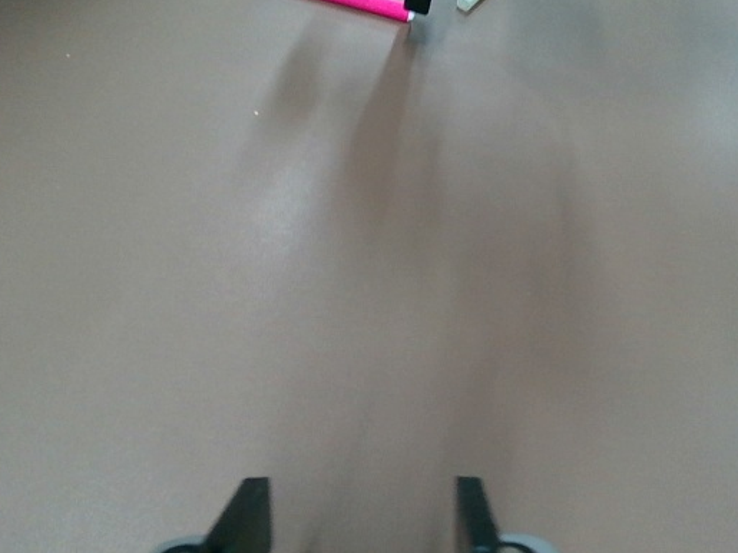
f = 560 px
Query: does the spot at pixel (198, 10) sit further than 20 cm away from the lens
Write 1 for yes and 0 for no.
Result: 1
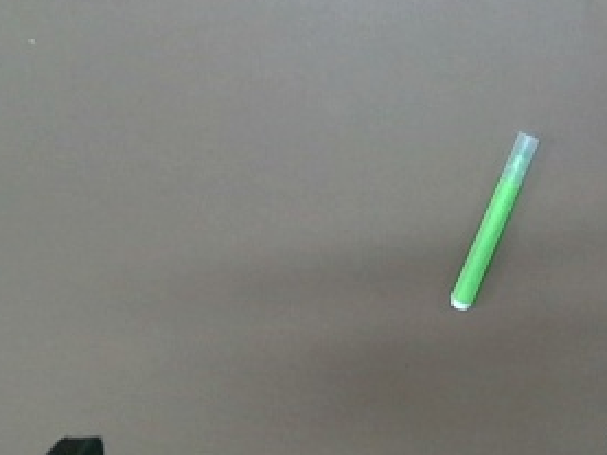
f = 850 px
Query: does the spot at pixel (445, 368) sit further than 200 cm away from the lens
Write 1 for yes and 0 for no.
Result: 0
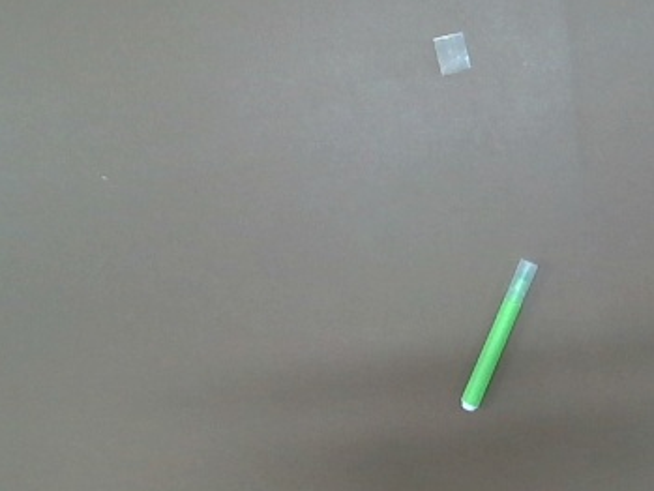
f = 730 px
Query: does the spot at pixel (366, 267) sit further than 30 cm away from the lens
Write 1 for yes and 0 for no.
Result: 1
